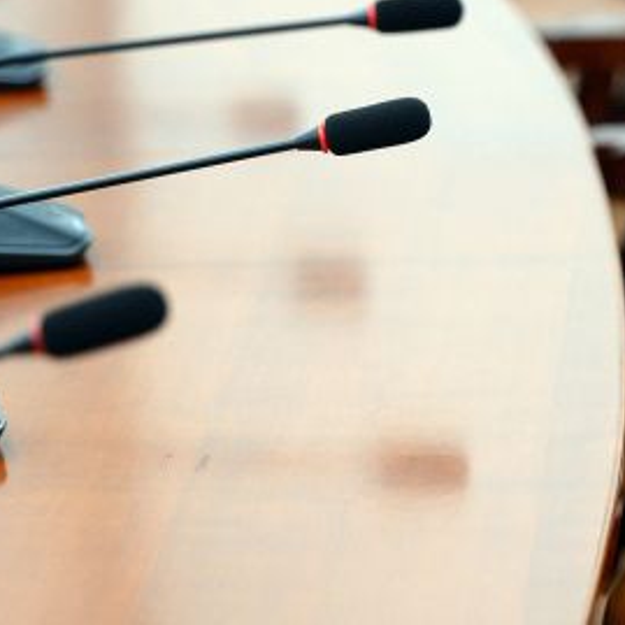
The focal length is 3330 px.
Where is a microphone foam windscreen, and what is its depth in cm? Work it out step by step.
Location: (101, 321)
Endpoints: (38, 340), (163, 300)
Size in the image = √((163 − 38)² + (340 − 300)²) = 131 px
True size ≈ 6.6 cm
Depth = focal length × true size ÷ size in the image = 3330 × 6.6 ÷ 131 = 167.8 cm
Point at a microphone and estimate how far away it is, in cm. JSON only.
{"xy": [66, 224], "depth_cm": 213.3}
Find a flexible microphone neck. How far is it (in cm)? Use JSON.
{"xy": [370, 17], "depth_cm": 218.6}
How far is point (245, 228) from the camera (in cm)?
220.3
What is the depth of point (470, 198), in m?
2.263
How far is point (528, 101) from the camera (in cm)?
250.6
